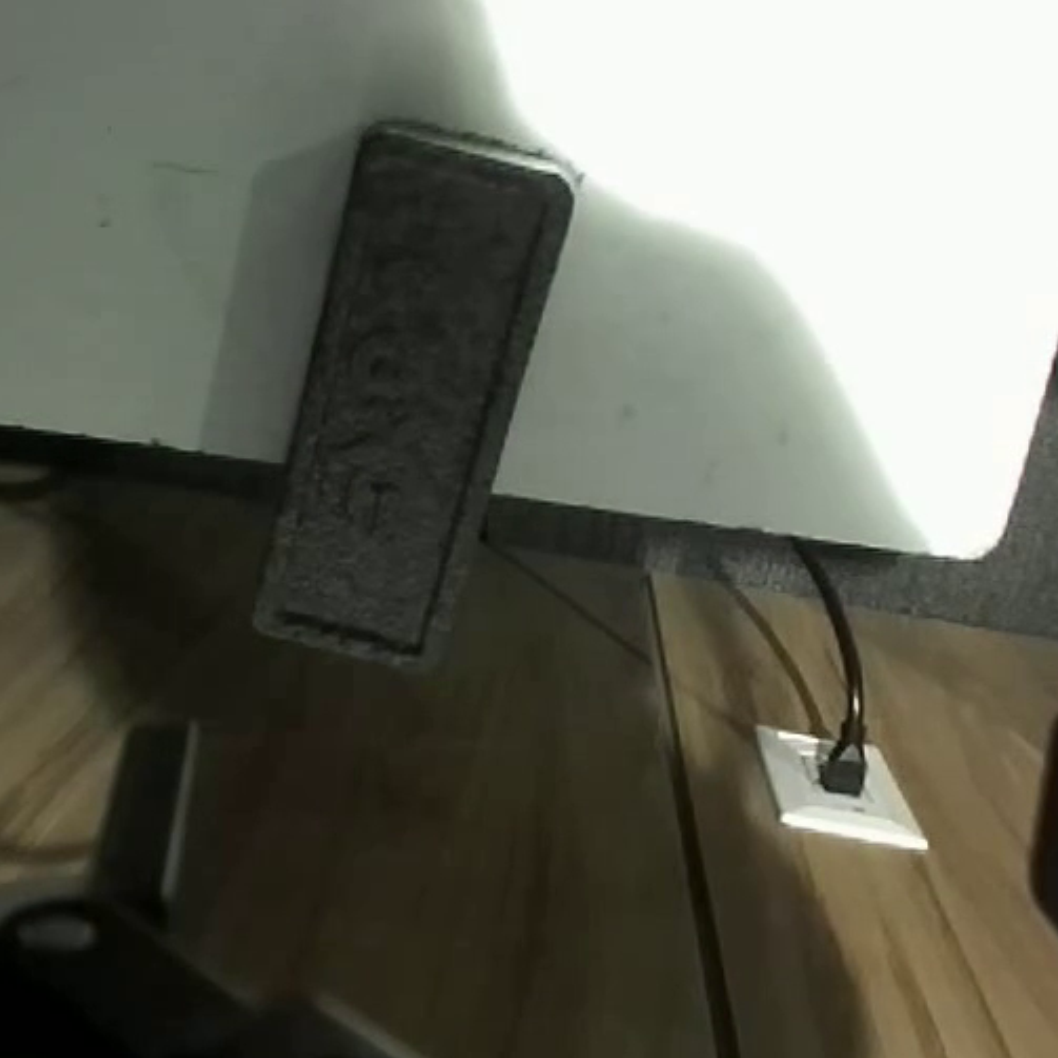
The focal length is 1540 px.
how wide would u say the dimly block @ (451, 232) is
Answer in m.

0.050 m

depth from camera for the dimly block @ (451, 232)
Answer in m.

0.358 m

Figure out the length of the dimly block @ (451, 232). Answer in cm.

12.9 cm

